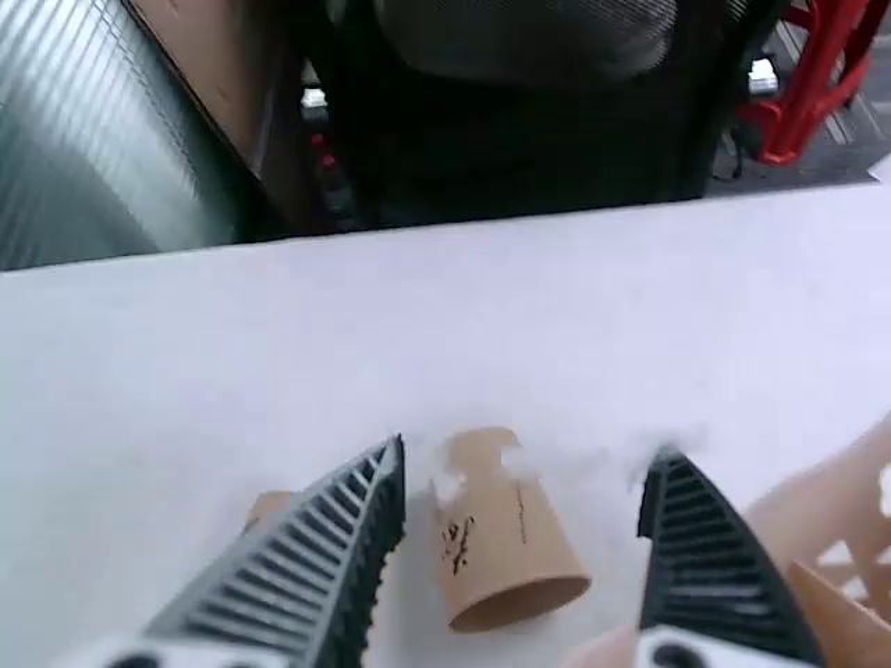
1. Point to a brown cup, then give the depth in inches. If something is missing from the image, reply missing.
503,550, 10.6 inches
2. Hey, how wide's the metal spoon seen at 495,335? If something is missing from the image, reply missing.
missing
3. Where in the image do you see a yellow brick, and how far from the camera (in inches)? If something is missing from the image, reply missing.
missing
